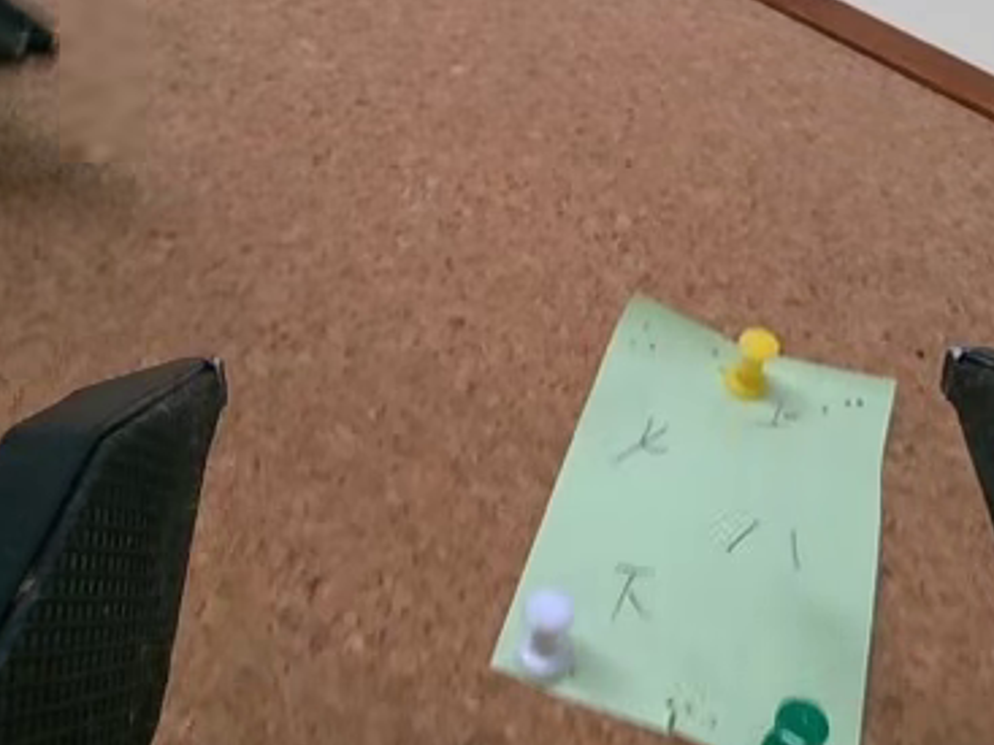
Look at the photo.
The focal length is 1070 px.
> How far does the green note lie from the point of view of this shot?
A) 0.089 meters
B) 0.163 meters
B
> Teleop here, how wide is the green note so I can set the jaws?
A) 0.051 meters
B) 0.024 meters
A
